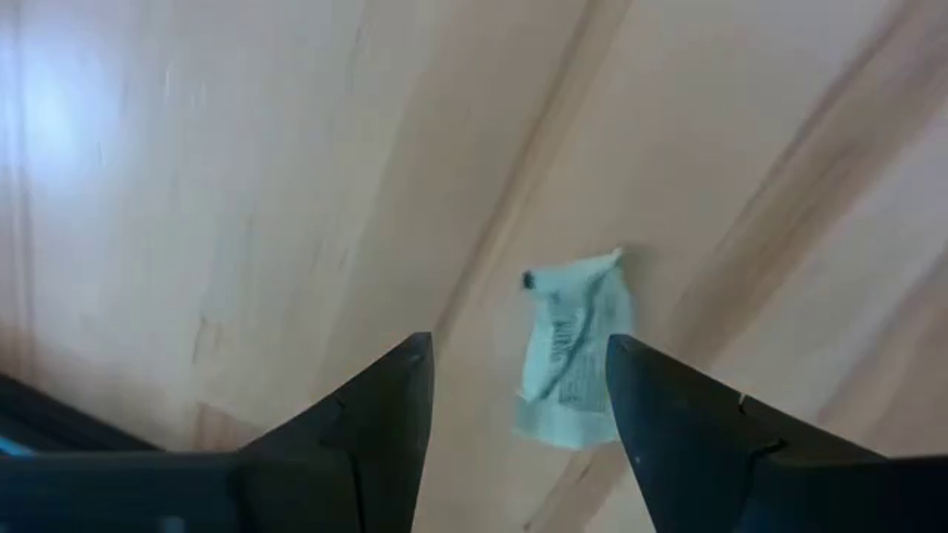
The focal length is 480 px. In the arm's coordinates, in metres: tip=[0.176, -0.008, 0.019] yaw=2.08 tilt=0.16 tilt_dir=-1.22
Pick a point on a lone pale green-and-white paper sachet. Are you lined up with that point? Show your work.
Lone pale green-and-white paper sachet: pixel (571, 364)
Going straight down, the gripper lands at: (529, 311)
Offset right in the image ≈ 0.012 m
Offset up in the image ≈ -0.015 m
Image right, in the arm's axes = (cos(yaw), sin(yaw)) = (cos(2.08), sin(2.08)) = (-0.487, 0.873)
Image up, in the arm's axes = (-sin(yaw), cos(yaw)) = (-0.873, -0.487)
Move = offset right × image right + offset up × image up = 0.012 × (-0.487, 0.873) + (-0.015) × (-0.873, -0.487) = (0.007, 0.018) m
New position = tip + move = (0.176, -0.008) + (0.007, 0.018) = (0.183, 0.010) m
Distance to move = √(0.007² + 0.018²) = 0.019 m
Lined up (within 0.02 m)? 0.019 < 0.02, so yes
